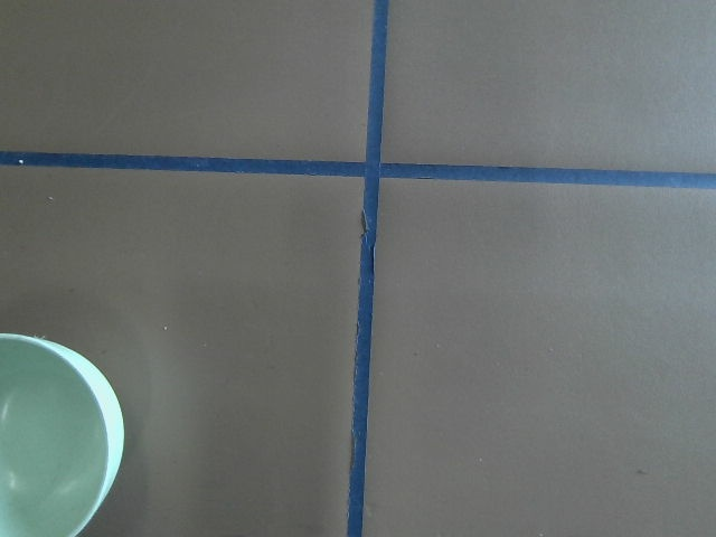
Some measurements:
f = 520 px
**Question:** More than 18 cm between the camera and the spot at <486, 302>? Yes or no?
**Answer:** yes

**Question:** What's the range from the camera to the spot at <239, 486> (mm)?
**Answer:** 354 mm

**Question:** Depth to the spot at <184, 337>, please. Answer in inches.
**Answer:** 14.2 in

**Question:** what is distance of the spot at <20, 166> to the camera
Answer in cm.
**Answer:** 37.2 cm

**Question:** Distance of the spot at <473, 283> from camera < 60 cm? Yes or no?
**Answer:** yes

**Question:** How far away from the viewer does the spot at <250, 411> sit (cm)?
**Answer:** 35.5 cm

